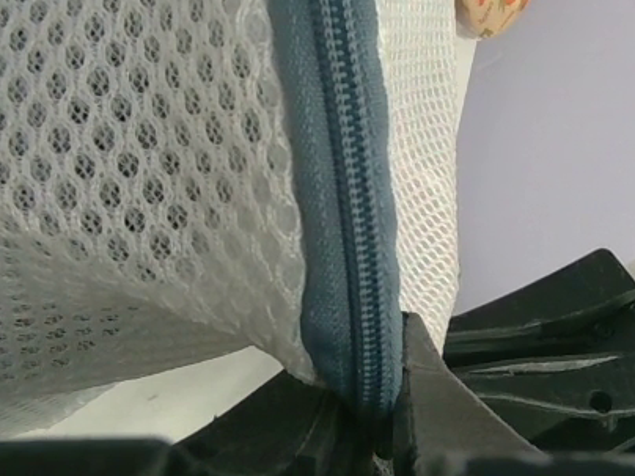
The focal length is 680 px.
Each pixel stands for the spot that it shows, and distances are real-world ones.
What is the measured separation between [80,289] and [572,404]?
0.526 feet

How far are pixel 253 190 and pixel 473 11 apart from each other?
1.657 feet

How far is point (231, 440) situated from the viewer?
78 mm

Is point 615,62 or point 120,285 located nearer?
point 120,285

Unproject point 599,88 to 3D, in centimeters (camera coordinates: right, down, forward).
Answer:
(28.4, -15.1, 65.5)

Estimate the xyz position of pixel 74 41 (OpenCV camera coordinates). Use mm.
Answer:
(-32, -26, 95)

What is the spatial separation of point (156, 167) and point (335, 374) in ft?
0.123

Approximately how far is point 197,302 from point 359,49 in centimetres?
4.2

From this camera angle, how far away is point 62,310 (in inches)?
4.56

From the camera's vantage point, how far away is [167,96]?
0.298 feet

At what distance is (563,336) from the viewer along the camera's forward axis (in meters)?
0.236

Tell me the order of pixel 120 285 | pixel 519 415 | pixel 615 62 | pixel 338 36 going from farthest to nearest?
pixel 615 62 → pixel 519 415 → pixel 120 285 → pixel 338 36

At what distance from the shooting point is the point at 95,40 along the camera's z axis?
0.313 ft

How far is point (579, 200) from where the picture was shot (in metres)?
0.680

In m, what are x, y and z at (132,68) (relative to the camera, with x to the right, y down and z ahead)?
(-0.024, -0.022, 0.093)

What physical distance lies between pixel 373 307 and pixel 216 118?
0.031 metres

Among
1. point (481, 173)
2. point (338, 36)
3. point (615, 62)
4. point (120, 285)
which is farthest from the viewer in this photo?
point (481, 173)

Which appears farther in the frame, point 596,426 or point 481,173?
point 481,173

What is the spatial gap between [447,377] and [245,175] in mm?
42

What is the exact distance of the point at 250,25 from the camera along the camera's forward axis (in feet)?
0.278

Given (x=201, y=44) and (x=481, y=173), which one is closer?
(x=201, y=44)

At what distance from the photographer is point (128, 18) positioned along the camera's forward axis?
9.3 centimetres

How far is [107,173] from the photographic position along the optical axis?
95 millimetres
